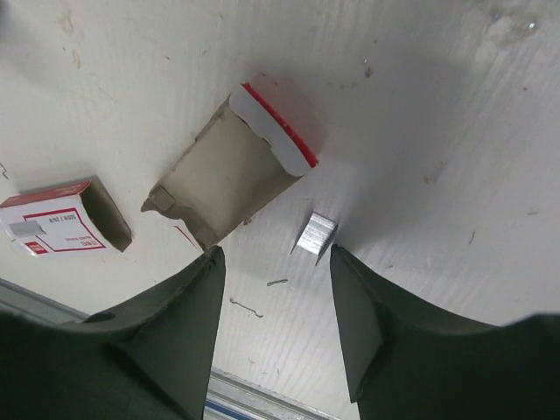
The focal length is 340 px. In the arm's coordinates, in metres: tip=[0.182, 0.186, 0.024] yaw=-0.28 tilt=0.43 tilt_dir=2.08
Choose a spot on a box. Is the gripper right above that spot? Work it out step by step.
Box: pixel (71, 219)
Going straight down, the gripper lands at: (283, 241)
Offset right in the image ≈ -0.105 m
Offset up in the image ≈ 0.002 m
Image right, in the arm's axes = (cos(yaw), sin(yaw)) = (cos(-0.28), sin(-0.28)) = (0.961, -0.276)
Image up, in the arm's axes = (-sin(yaw), cos(yaw)) = (0.276, 0.961)
Move = offset right × image right + offset up × image up = -0.105 × (0.961, -0.276) + 0.002 × (0.276, 0.961) = (-0.100, 0.031) m
New position = tip + move = (0.182, 0.186) + (-0.100, 0.031) = (0.082, 0.217) m
Distance to move = √((-0.100)² + 0.031²) = 0.105 m
Lined up (within 0.02 m)? 0.105 ≥ 0.02, so no
